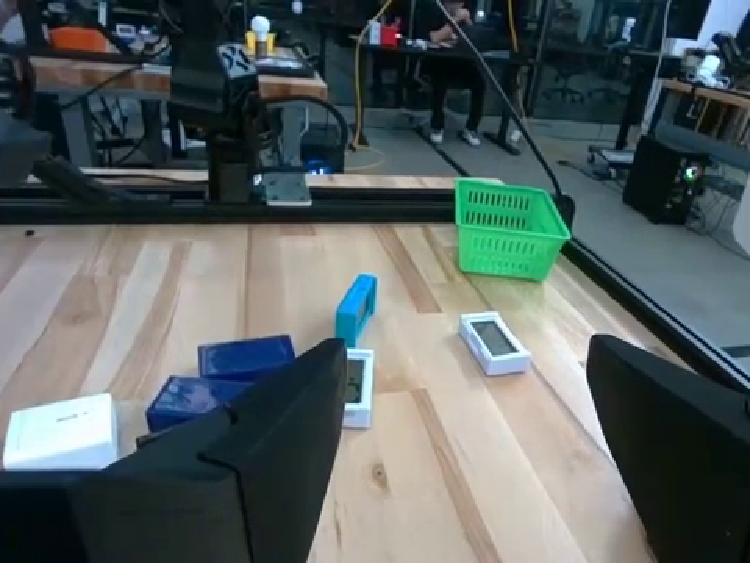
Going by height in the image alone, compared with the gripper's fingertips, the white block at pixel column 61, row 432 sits lower.
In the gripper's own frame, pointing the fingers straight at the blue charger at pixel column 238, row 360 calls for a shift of 13.9 cm to the left and 11.4 cm down.
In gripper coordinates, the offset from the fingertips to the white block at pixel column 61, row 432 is 19.9 cm to the left, 10.7 cm down and 11.6 cm forward.
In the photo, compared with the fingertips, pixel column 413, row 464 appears lower.
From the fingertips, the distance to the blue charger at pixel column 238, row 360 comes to 27.0 cm.
